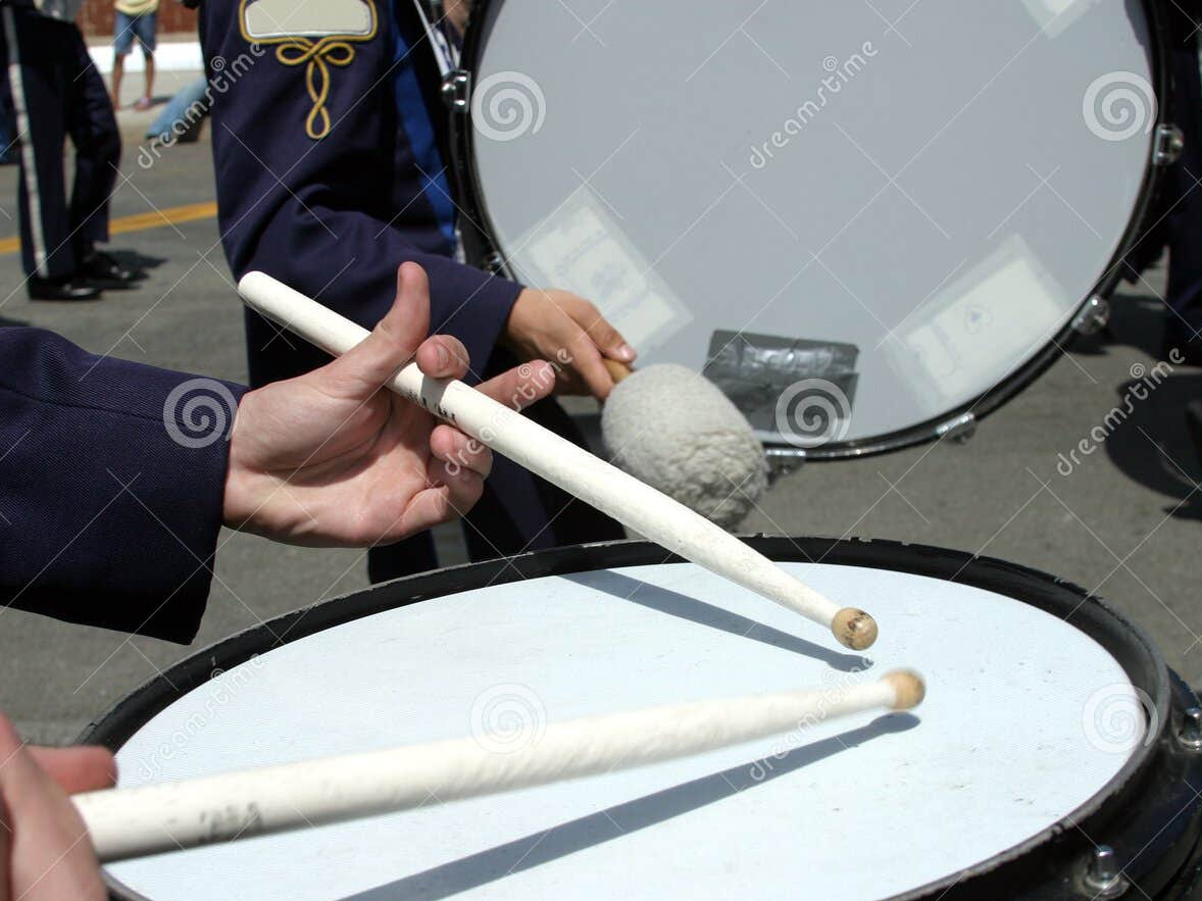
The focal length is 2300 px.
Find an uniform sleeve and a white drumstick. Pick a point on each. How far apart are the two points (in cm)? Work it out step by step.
Uniform sleeve: at (56, 473), depth ≈ 102.8 cm
White drumstick: at (451, 769), depth ≈ 78.0 cm
Gap across the image ≈ 22.9 cm
Depth gap = 102.8 − 78.0 = 24.8 cm
Total distance = √(gap across the image² + depth gap²) = √(22.9² + 24.8²) = 33.8 cm
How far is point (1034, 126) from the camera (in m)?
1.274
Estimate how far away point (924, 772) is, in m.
0.920
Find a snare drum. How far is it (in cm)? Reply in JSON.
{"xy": [674, 857], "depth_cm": 86.7}
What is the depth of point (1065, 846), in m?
0.831
